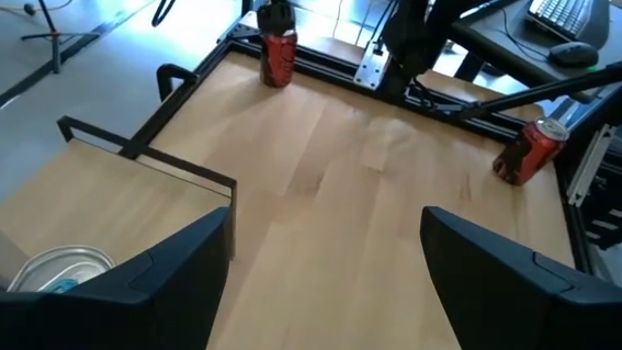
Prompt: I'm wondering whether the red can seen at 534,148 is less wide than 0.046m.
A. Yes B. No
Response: B

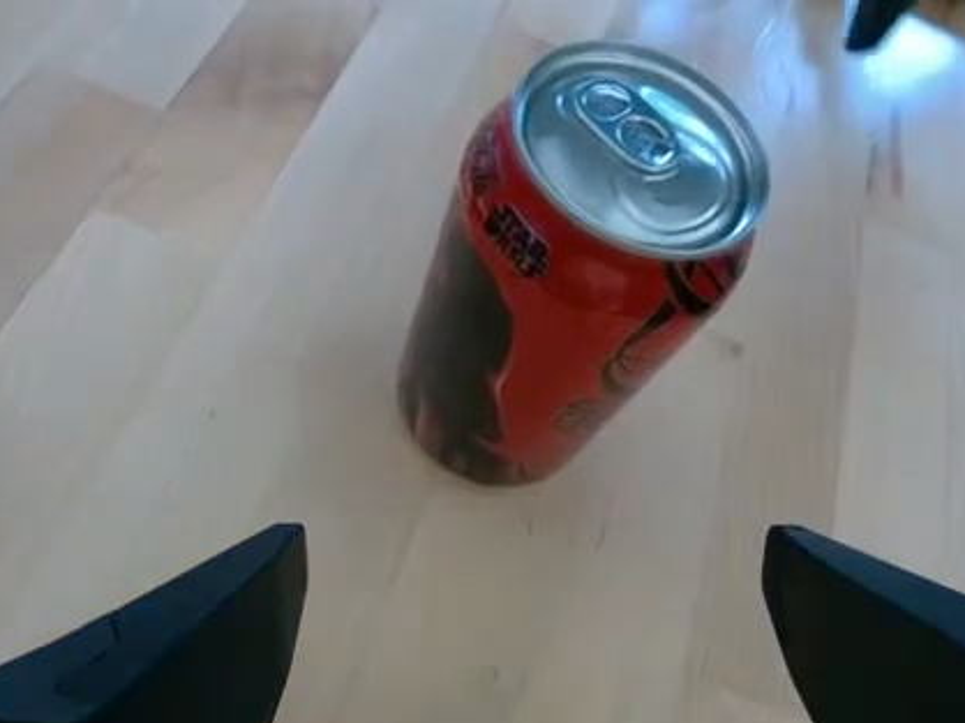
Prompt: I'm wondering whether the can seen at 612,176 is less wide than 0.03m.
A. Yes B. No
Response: B

